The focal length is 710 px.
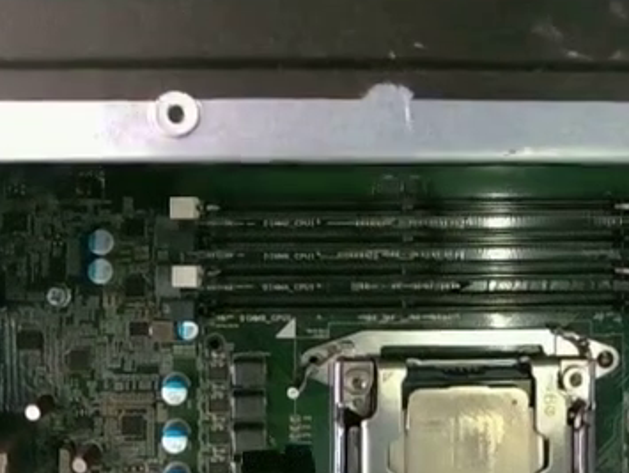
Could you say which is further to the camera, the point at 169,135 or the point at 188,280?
the point at 188,280

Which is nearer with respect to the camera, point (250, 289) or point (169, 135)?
point (169, 135)

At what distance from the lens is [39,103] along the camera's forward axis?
2.82 inches

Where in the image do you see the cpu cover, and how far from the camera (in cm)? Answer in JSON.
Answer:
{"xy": [578, 436], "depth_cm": 23.4}

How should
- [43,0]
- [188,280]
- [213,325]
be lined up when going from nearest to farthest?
[43,0]
[188,280]
[213,325]

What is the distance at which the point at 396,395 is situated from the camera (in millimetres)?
224

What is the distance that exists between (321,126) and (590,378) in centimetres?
18.9

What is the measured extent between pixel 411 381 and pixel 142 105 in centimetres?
17.2

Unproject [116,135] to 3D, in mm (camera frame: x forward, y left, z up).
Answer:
(73, 21, 11)

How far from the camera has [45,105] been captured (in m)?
0.072

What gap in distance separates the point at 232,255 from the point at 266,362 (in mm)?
36

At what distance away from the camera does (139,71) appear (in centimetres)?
7.3

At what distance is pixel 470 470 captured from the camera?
0.746 ft

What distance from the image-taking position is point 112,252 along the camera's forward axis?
21.7 centimetres

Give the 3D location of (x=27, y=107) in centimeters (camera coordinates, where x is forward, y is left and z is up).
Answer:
(7.1, 3.0, 1.4)

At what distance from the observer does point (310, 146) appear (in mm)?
76

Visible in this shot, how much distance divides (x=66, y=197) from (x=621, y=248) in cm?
17.7

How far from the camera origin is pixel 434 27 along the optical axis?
75 millimetres
